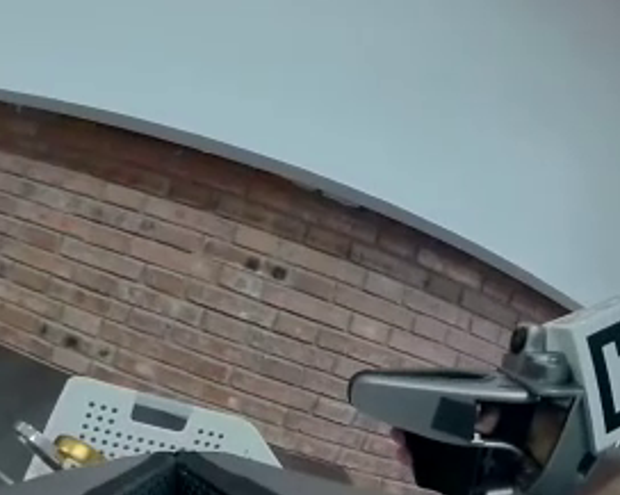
Q: the depth at the surface at (x=14, y=144)? Reply in plain English.
A: 0.710 metres.
Q: Which is further into the scene, the surface at (x=21, y=131) or the surface at (x=441, y=14)? Reply in plain English.
A: That's the surface at (x=441, y=14).
Q: The surface at (x=115, y=199) and the surface at (x=413, y=341): which of them is farther from the lens? Reply in plain English.
A: The surface at (x=413, y=341), I'd say.
Q: Along the viewing direction, how far away is the surface at (x=299, y=211)? Reply in plain English.
A: I'd say 0.917 metres.
Q: What distance is the surface at (x=69, y=176) from the camera at? Reply in plain English.
A: About 0.753 metres from the camera.
